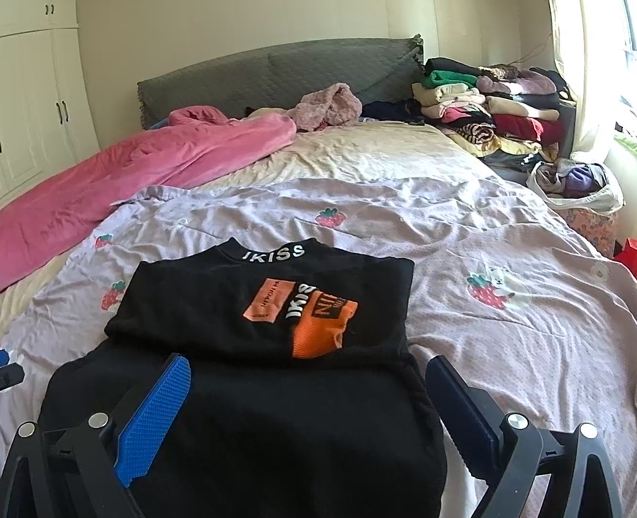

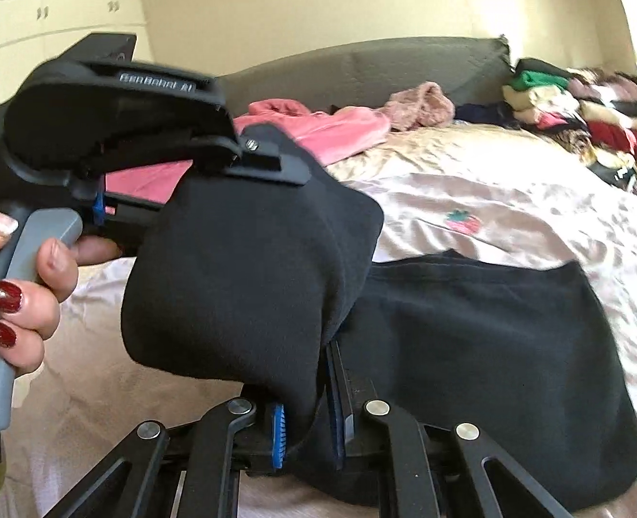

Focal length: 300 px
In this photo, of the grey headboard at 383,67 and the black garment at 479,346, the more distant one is the grey headboard.
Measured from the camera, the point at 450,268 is 267 mm away.
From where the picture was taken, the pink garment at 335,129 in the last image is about 932 mm away.
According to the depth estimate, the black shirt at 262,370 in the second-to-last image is 270 mm from the camera.
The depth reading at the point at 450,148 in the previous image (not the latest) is 1011 mm.
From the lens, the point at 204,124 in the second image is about 97 mm away.
